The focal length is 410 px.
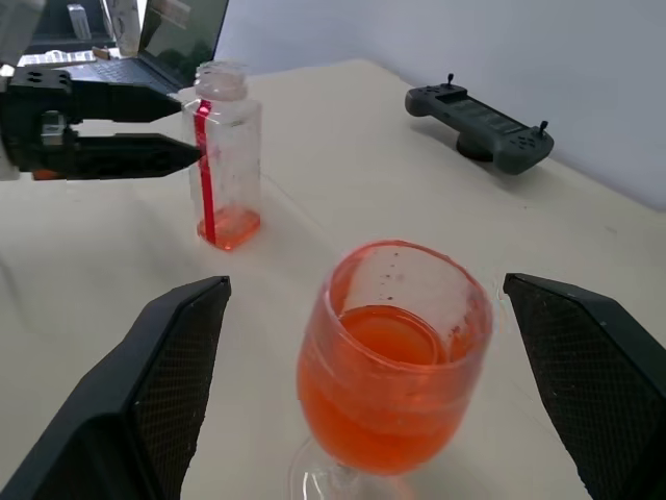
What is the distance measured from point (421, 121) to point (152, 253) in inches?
18.23

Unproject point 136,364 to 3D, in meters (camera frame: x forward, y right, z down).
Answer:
(0.062, -0.029, 0.017)

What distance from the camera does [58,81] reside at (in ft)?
0.830

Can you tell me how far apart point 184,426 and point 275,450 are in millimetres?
205

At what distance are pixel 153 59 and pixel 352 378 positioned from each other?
1.185 meters

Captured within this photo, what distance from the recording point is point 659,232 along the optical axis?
1.594 feet

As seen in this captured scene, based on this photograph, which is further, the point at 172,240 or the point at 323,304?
the point at 172,240

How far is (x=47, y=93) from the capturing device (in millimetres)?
240

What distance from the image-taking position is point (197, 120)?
29.6 cm

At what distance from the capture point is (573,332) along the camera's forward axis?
7.7 centimetres

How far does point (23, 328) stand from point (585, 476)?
0.353 meters

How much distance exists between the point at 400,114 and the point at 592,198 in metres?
0.304

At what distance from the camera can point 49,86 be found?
24.1cm

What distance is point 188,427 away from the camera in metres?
0.074

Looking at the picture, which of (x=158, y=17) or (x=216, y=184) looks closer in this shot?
(x=216, y=184)

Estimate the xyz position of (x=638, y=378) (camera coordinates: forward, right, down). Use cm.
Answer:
(6.1, 4.6, 1.9)

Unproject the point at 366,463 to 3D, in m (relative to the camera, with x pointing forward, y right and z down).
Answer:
(0.153, 0.014, 0.080)

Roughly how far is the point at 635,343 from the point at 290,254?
336 millimetres

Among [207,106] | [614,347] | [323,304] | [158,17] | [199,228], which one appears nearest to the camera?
[614,347]

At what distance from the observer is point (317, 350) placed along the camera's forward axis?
15.2 cm

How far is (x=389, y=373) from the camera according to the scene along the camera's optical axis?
0.135 m

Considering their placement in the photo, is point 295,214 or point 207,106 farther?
point 295,214

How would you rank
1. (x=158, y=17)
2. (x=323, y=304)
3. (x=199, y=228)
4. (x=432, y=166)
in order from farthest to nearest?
(x=158, y=17)
(x=432, y=166)
(x=199, y=228)
(x=323, y=304)
